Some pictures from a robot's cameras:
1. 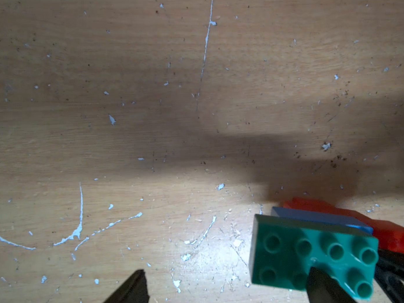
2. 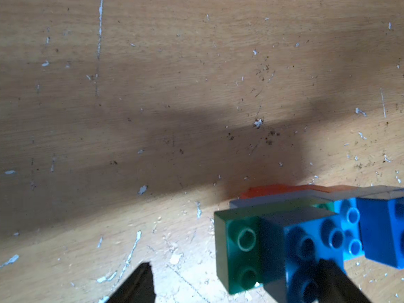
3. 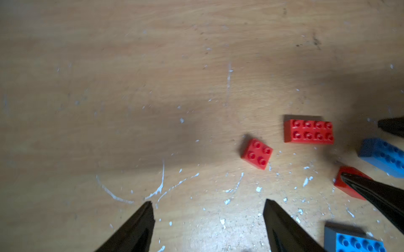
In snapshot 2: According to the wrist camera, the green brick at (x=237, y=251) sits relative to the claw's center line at 0.7 cm up.
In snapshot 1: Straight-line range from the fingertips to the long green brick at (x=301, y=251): 3.9 cm.
